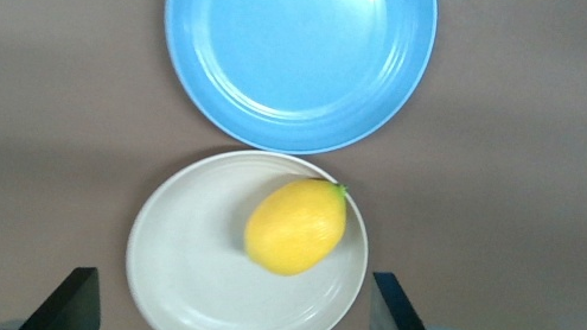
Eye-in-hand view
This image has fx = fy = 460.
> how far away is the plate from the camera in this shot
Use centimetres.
About 39.0 centimetres
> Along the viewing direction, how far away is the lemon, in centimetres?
About 33.1 centimetres
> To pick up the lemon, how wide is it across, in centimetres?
About 8.4 centimetres
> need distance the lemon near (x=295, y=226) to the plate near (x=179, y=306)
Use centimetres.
About 13.9 centimetres
